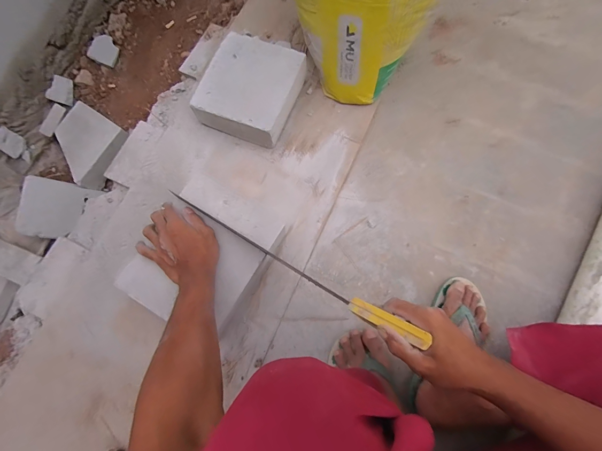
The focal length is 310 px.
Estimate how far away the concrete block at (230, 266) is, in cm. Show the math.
Edge pixels: (236, 195), (160, 317)
Real size ≈ 25.6 cm
Size in the image = √((236 − 160)² + (317 − 195)²) = 144 px
Distance = focal length × real size ÷ size in the image = 310 × 25.6 ÷ 144 = 55.1 cm
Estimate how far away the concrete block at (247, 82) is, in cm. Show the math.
Edge pixels: (270, 42), (228, 133)
Real size ≈ 21.0 cm
Size in the image = √((270 − 228)² + (133 − 42)²) = 100 px
Distance = focal length × real size ÷ size in the image = 310 × 21.0 ÷ 100 = 65.1 cm
